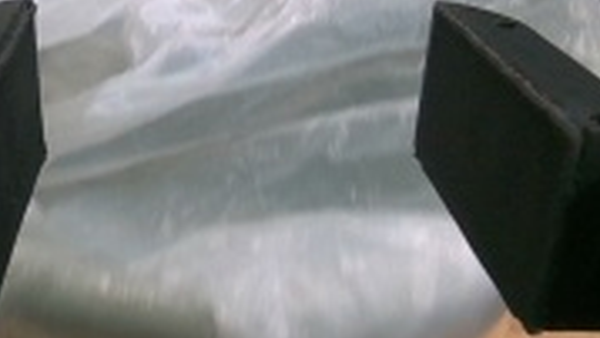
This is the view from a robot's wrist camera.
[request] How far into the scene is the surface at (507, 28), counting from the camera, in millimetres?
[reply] ~104 millimetres.
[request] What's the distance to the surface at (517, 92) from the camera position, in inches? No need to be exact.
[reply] ~4 inches.
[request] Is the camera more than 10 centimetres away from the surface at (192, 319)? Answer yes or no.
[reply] Yes.
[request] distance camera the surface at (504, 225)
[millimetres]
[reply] ~94 millimetres.
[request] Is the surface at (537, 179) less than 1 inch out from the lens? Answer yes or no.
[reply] No.
